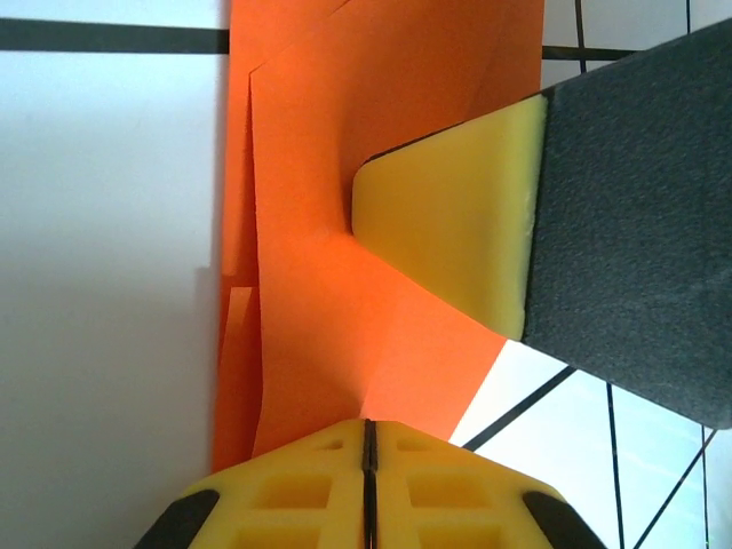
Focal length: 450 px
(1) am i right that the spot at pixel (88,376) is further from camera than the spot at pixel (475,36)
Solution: Nope
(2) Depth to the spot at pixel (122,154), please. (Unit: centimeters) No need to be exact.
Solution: 7 cm
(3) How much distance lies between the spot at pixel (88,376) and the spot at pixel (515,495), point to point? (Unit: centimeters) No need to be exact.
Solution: 6 cm
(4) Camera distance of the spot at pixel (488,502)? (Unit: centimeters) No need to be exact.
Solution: 6 cm
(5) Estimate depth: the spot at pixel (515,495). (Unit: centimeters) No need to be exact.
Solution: 6 cm
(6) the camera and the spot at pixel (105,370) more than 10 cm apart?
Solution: Nope
